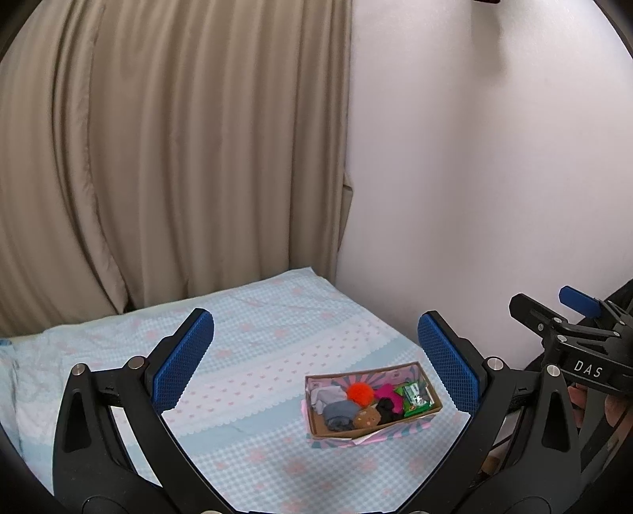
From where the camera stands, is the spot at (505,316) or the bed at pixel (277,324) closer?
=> the spot at (505,316)
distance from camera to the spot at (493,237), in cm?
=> about 57.9 cm
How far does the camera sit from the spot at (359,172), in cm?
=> about 104.2 cm
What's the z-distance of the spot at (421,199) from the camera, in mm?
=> about 789 mm
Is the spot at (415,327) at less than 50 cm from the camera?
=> no
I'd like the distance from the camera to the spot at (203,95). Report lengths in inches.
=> about 27.1 in
